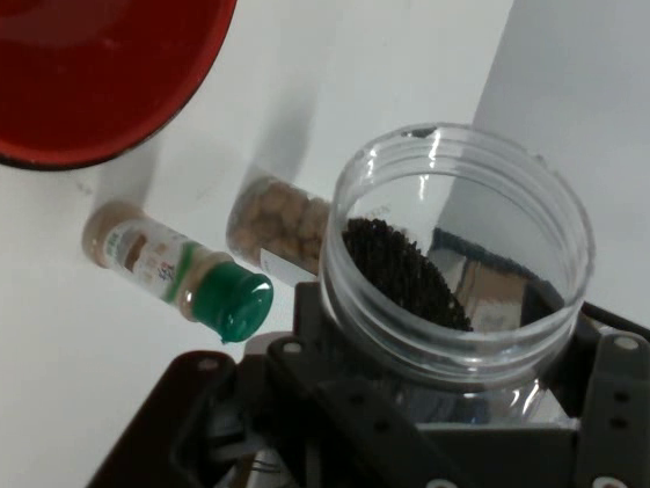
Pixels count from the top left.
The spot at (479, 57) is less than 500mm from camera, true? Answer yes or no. no
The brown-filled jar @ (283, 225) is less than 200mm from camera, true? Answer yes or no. no
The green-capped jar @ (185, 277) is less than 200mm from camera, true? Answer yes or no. no
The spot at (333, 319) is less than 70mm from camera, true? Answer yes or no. no
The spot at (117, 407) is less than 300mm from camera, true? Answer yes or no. no
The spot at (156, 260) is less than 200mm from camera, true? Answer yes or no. no
